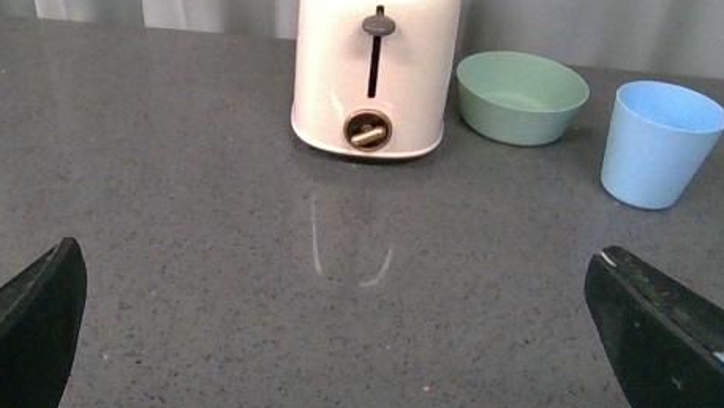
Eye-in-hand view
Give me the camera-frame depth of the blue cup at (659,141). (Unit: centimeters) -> roughly 46.5 centimeters
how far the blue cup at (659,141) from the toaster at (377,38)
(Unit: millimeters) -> roughly 224 millimeters
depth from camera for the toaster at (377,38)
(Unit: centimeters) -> roughly 47.0 centimeters
